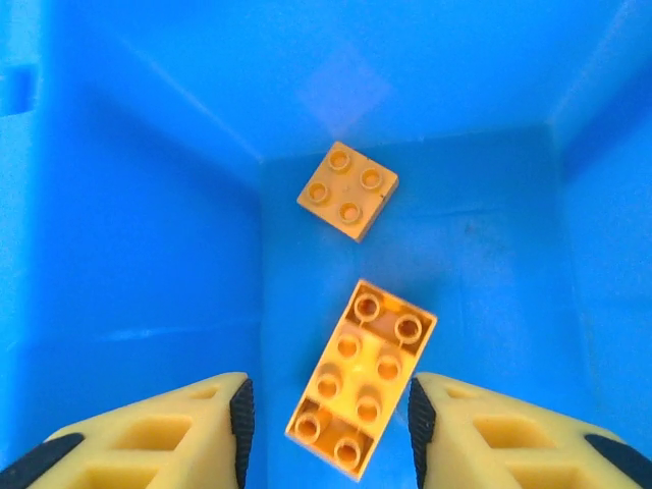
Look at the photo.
### If a pan meant to centre the blue bin seen at (132, 255) went the wrong way, which edge of the view would the blue bin seen at (132, 255) drift toward, right or left?
Left.

### If you read the image row by row starting at the top edge, which of the orange two-by-four brick seen at (362, 382) or the orange two-by-two brick seen at (347, 191) comes up first?
The orange two-by-two brick.

